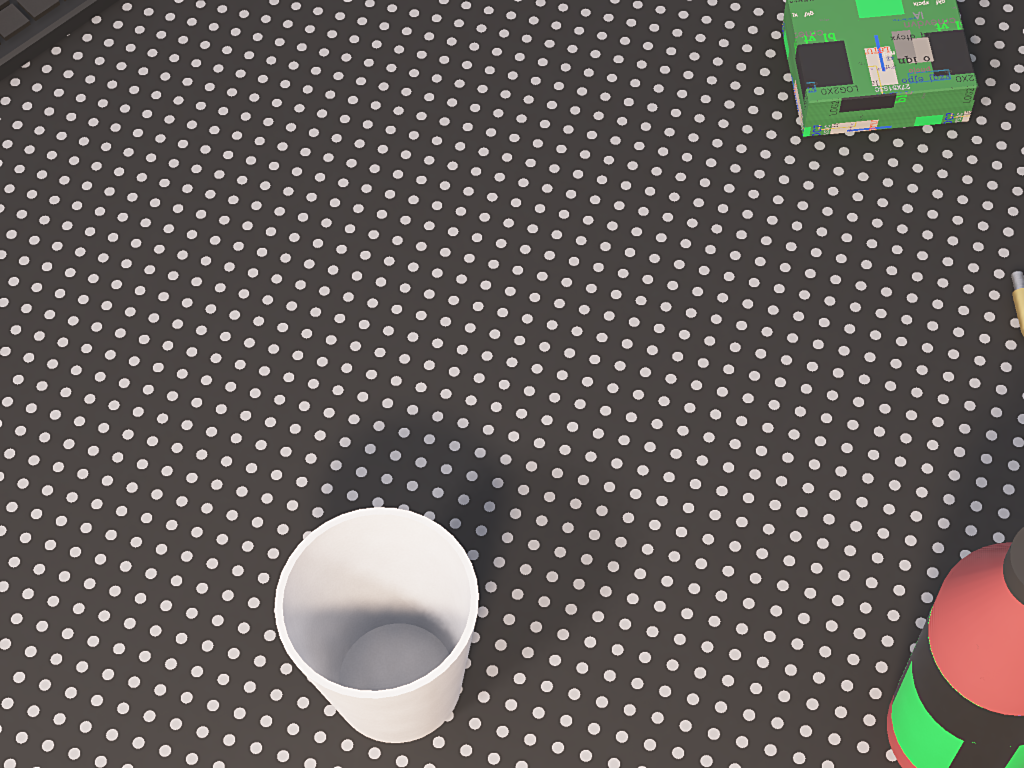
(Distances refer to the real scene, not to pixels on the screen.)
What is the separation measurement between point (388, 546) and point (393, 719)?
0.232 feet

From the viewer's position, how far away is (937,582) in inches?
33.22

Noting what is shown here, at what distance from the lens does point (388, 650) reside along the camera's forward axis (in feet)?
2.734

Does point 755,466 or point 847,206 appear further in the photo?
point 847,206

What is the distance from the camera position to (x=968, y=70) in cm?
93.9

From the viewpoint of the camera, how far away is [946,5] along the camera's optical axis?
0.958 m

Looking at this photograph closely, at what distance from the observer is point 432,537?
2.513ft

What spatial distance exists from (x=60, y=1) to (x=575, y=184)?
292 mm

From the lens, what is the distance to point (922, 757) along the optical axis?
0.777 meters

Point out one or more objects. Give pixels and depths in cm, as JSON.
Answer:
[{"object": "cup", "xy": [381, 619], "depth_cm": 83.4}]

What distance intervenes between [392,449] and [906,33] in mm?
334

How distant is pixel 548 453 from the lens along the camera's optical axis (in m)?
0.880

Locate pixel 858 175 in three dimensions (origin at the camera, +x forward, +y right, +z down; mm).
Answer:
(947, 173, -104)

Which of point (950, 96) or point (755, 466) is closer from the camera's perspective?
point (755, 466)

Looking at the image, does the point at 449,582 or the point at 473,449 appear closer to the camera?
the point at 449,582

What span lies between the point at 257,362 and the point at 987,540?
13.78 inches

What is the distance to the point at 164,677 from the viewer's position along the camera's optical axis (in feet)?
2.740

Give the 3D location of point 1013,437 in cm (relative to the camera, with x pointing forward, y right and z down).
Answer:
(87.6, 23.2, 2.5)
